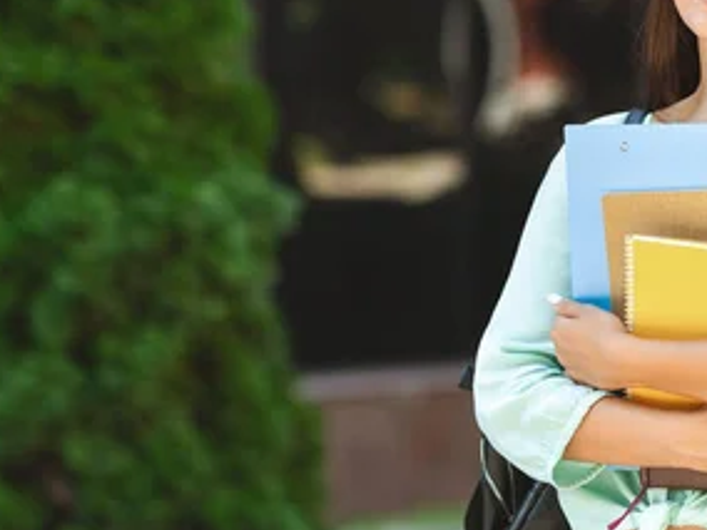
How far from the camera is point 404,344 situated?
1042 cm

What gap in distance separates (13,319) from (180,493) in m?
0.66

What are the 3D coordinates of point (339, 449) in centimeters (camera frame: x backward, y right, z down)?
(-957, -6, 88)

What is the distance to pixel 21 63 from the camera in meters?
5.56

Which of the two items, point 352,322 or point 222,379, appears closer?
point 222,379

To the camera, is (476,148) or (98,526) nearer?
(98,526)

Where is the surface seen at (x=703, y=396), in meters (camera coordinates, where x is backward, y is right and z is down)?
(-2.13, 0.38, 0.14)

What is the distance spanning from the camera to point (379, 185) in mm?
10242

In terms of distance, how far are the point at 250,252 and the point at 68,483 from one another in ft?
2.79

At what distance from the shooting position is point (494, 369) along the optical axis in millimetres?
2324

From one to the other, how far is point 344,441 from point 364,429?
0.13 meters

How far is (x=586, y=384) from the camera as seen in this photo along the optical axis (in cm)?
225

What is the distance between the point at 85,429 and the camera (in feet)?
17.9

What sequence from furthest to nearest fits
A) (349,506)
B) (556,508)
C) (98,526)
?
(349,506) > (98,526) > (556,508)

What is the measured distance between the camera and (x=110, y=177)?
219 inches

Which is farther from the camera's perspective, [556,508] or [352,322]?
[352,322]

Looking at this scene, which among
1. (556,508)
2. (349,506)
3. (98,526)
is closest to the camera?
(556,508)

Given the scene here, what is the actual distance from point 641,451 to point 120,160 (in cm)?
360

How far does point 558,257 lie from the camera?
2.33 meters

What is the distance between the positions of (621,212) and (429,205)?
8283 mm

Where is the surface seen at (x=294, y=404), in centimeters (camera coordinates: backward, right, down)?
(-592, -17, 41)

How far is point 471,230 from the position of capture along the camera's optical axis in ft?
34.8

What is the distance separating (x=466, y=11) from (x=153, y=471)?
5.53 metres
